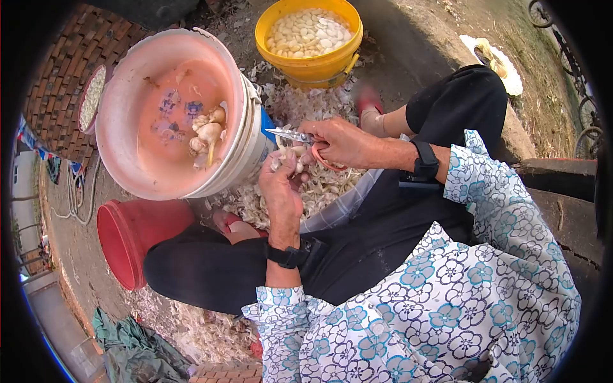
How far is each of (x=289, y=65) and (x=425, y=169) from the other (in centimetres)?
36.3

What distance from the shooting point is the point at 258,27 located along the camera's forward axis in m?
0.350

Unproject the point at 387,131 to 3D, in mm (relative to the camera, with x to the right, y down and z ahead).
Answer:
(196, -164, 458)

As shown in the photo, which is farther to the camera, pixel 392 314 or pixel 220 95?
pixel 220 95

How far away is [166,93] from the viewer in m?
0.304

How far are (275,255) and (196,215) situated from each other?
23.44 inches

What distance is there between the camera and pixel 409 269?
197 millimetres

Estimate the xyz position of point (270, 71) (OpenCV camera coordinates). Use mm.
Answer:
(-150, -461, 618)

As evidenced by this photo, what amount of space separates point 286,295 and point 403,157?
26.0 centimetres

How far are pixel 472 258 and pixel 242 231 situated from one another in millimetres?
573

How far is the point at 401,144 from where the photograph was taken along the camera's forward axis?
249 millimetres

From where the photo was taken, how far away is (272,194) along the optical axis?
0.909ft

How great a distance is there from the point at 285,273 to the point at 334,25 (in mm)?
597

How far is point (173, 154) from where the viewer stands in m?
0.357

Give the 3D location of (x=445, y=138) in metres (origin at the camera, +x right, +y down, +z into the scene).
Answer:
(0.223, -0.094, 0.260)

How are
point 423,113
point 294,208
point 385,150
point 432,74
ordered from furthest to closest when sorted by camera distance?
point 432,74, point 423,113, point 294,208, point 385,150

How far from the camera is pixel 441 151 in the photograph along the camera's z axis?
0.226 metres

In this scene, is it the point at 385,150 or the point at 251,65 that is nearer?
the point at 385,150

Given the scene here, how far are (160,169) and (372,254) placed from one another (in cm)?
43.3

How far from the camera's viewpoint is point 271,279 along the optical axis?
10.94 inches

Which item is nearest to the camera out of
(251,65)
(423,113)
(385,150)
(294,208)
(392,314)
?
(392,314)

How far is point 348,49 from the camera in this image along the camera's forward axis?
35.1 cm

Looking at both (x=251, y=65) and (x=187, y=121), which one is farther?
(x=251, y=65)
